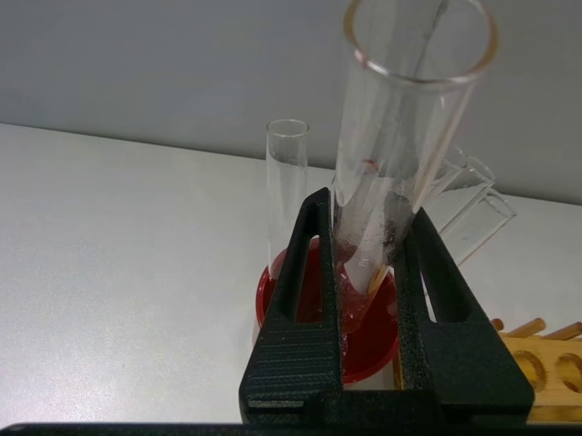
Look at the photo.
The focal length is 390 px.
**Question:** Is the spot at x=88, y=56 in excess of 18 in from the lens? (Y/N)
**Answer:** N

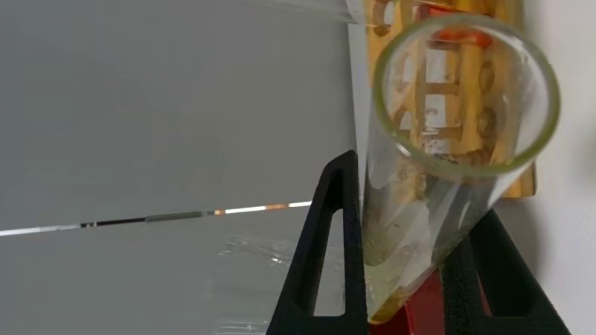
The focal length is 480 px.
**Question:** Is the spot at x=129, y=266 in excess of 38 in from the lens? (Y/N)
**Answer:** N

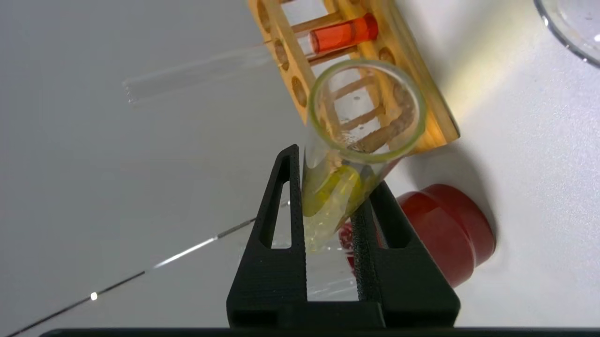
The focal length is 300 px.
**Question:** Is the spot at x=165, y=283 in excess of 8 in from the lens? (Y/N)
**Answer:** Y

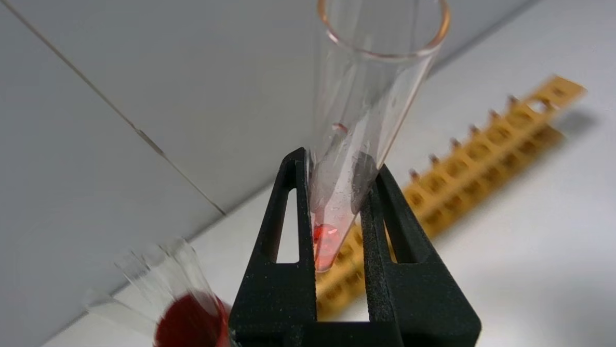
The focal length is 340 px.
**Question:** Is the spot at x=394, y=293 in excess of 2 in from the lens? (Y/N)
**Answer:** Y

